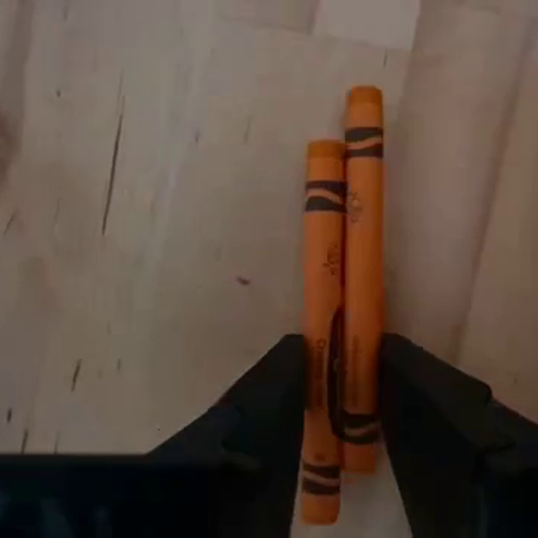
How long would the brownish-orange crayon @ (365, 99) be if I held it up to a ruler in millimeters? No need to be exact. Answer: 77
